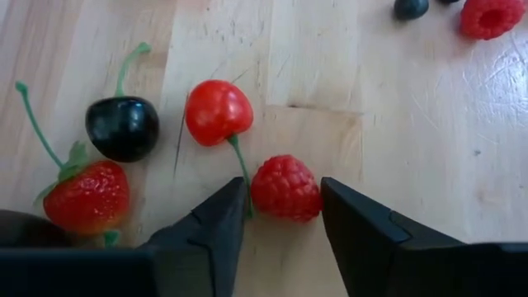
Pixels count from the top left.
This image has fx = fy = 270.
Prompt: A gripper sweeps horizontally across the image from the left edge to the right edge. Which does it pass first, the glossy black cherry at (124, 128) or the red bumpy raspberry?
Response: The glossy black cherry.

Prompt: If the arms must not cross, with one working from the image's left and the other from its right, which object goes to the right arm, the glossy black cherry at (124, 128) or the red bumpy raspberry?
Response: The red bumpy raspberry.

